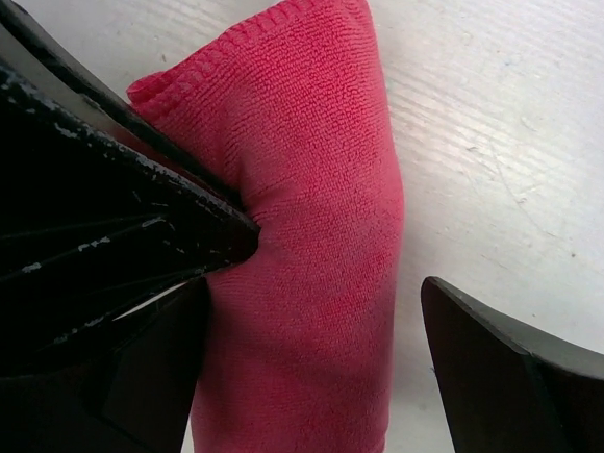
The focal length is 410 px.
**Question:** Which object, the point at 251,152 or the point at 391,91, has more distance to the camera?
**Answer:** point at 391,91

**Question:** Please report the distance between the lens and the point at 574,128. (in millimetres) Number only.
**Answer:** 156

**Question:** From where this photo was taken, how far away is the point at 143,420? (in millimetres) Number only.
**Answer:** 91

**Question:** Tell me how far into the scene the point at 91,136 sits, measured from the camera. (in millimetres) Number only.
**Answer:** 74

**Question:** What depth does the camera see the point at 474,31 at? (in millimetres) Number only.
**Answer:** 153

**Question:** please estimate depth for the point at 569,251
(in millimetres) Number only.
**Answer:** 164

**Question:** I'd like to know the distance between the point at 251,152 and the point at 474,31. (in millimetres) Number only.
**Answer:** 103

